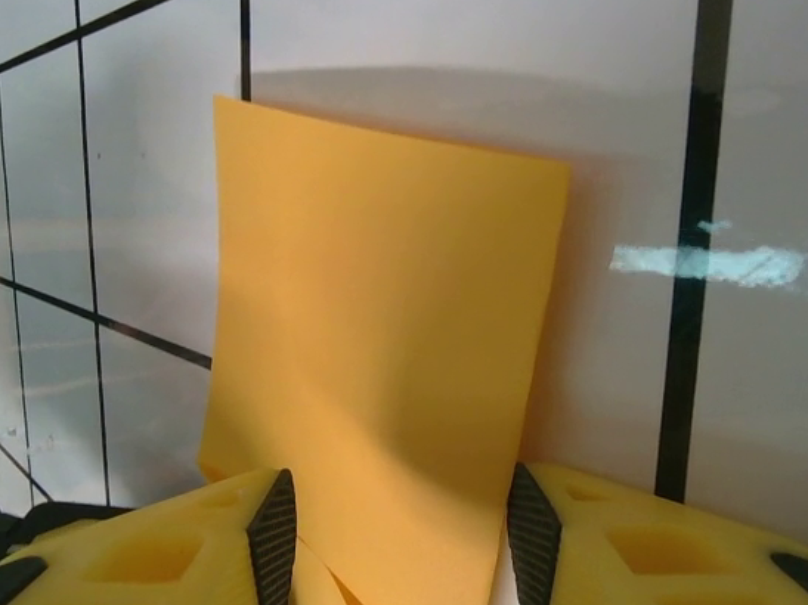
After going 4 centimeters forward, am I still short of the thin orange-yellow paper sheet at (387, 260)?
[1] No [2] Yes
1
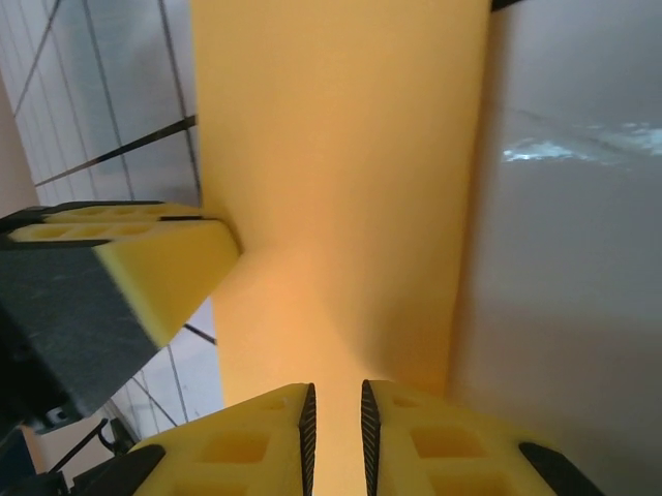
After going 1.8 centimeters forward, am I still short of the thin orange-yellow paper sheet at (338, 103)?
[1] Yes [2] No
1
